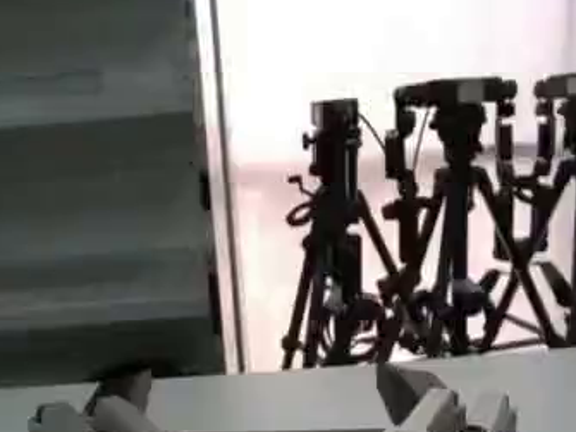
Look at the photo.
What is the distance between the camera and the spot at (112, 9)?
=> 1.333 m
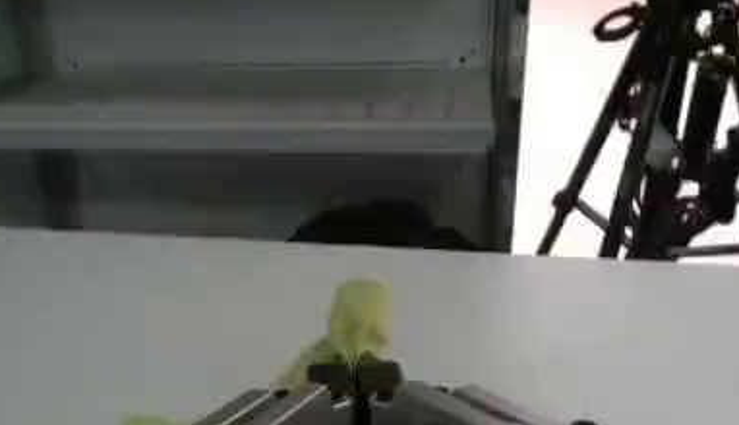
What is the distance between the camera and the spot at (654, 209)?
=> 0.963 m
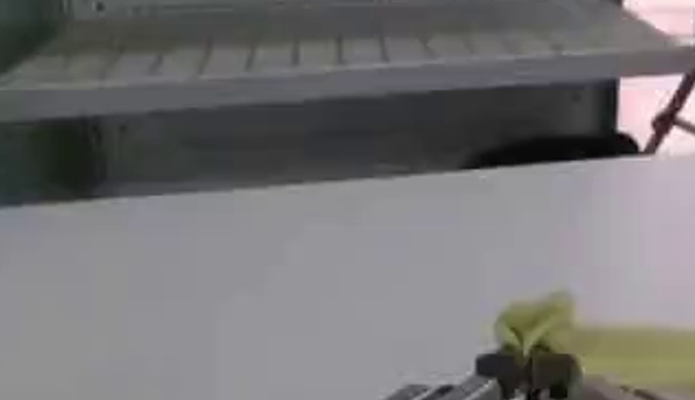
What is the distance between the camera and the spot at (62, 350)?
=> 0.333 m
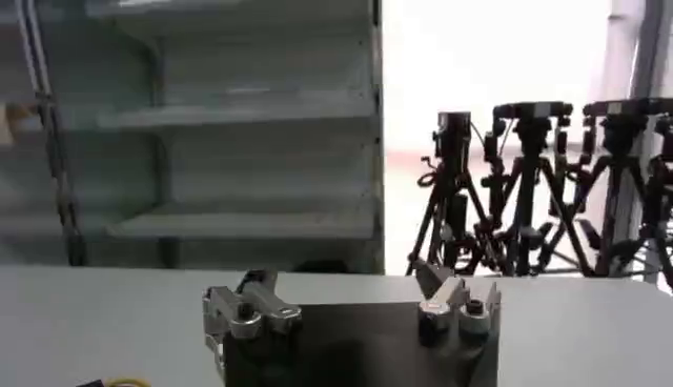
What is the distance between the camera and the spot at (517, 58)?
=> 1.452 m
